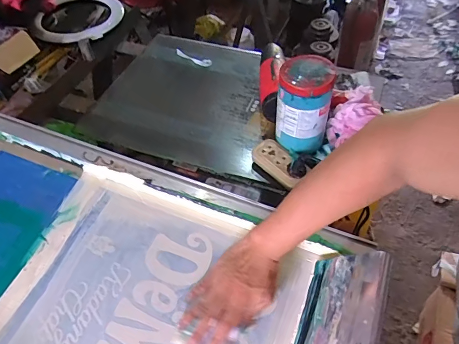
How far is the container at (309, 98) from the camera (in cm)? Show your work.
Endpoints: (311, 55), (292, 154)
Real size ~ 18.7 cm
Apparent size = sqrt((311 - 292)**2 + (154 - 55)**2) = 101 px
Focal length ~ 390 px
Distance from the camera = focal length * real size / apparent size = 390 * 18.7 / 101 = 72.2 cm
